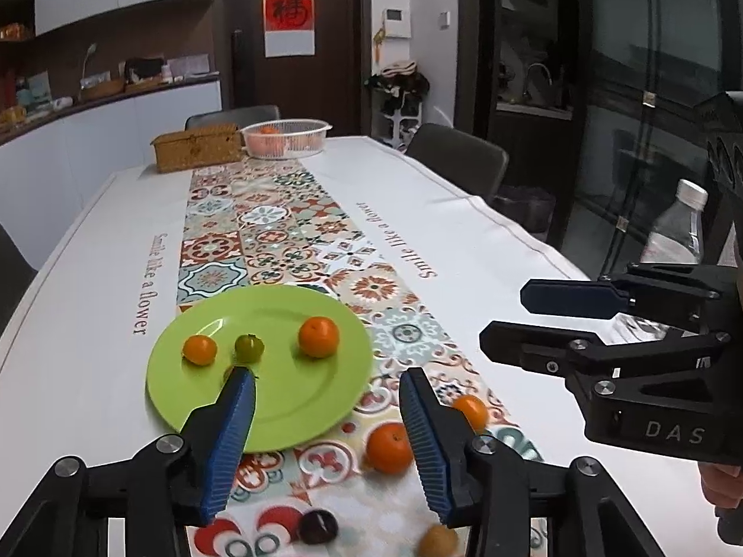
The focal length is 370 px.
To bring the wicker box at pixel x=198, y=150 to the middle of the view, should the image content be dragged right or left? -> right
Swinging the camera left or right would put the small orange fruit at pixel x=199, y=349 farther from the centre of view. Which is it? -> right
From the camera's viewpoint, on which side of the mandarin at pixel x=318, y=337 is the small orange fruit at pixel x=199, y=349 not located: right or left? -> right
